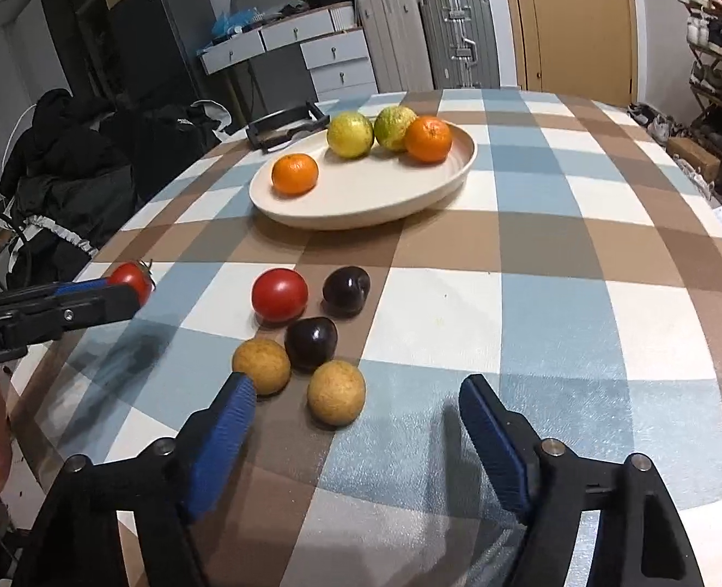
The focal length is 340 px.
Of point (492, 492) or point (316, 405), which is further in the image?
point (316, 405)

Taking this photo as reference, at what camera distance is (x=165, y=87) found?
5.161ft

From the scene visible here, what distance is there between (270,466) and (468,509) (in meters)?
0.084

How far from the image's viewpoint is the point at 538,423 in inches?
4.59

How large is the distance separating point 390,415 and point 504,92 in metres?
0.542

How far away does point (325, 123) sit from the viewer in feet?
1.355

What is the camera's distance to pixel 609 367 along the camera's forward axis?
12.2 cm

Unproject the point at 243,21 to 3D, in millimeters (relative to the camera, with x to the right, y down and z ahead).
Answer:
(-722, -1691, 1465)

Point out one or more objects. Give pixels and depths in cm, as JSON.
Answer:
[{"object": "longans", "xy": [337, 392], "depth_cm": 12.5}]

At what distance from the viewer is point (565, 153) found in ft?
0.874

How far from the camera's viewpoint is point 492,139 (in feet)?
1.014

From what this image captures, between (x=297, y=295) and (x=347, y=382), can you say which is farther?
(x=297, y=295)

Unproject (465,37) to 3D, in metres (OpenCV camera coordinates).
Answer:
(0.511, -1.248, 1.218)

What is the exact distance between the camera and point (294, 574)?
92mm

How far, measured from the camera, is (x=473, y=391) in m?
0.103

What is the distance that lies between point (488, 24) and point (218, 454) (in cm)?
184.0

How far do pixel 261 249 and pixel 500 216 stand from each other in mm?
177
